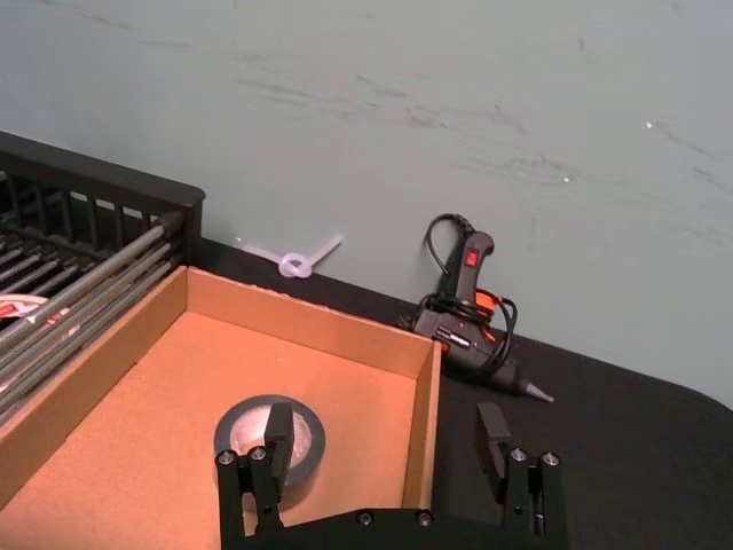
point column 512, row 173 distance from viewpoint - 34.5 cm.
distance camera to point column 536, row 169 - 34.0 cm.
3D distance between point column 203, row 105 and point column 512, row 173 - 26.2 cm.
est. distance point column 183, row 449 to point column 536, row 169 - 30.5 cm.
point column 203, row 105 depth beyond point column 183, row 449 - 12.9 cm.
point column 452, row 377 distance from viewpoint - 35.0 cm.
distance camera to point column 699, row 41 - 28.0 cm.
